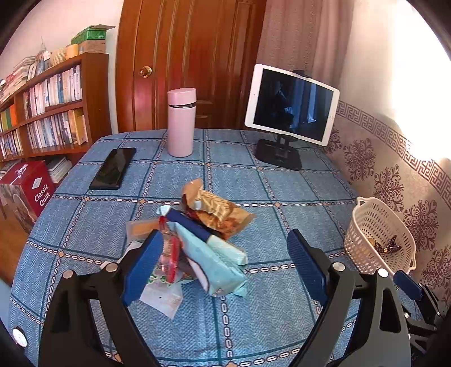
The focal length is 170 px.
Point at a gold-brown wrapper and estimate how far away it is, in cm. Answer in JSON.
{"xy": [220, 214], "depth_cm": 20.5}
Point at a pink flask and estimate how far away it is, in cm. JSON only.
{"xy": [180, 121], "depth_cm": 35.8}
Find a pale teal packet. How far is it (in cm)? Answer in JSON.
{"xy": [223, 260], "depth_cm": 16.2}
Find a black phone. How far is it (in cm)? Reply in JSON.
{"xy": [113, 167], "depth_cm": 33.7}
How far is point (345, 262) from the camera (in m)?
0.22
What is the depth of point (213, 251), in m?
0.17
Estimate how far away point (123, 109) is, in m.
0.86
